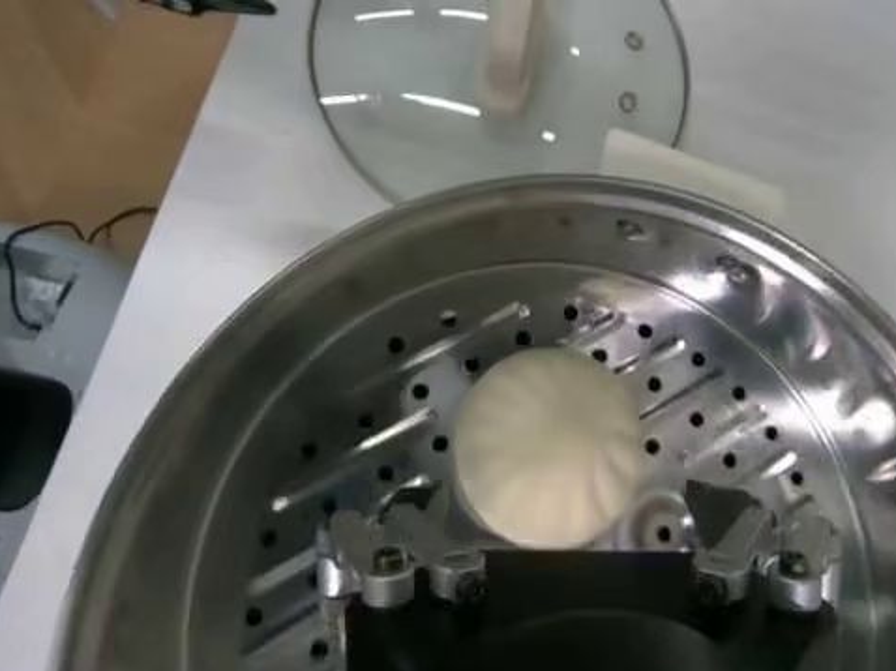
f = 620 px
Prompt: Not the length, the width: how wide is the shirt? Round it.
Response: No shirt in this image.

